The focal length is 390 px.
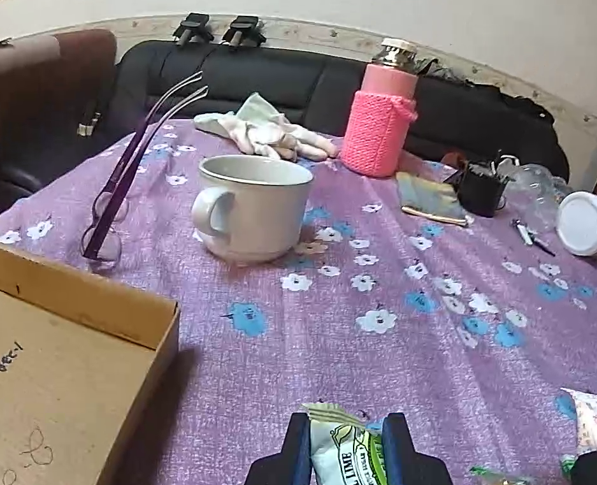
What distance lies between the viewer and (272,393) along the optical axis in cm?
19.8

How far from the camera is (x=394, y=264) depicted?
325 mm

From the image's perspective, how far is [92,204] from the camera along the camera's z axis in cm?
34.0

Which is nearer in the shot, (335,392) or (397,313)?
(335,392)

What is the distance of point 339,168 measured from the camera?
517 millimetres

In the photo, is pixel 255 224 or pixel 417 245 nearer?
pixel 255 224

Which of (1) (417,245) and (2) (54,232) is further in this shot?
(1) (417,245)

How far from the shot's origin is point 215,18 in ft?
4.821

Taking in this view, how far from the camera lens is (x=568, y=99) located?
141.4cm

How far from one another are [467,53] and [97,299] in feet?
5.579

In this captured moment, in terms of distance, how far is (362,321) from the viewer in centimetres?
25.9

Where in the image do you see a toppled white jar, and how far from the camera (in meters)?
[596, 225], 0.397 meters

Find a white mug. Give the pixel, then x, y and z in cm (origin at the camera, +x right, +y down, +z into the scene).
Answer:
(252,206), at (-3.1, -2.5, 26.4)

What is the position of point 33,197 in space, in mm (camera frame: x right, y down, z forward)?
(-279, -62, 345)

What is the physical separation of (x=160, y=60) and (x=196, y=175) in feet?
3.995

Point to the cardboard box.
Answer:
(160, 333)

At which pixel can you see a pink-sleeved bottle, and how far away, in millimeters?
[383,123], 480 millimeters

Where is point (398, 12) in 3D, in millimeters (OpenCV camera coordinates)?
(369, -982, 1398)

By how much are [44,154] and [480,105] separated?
1.576 meters

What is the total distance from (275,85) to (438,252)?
1195mm

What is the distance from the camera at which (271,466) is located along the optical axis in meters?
0.087
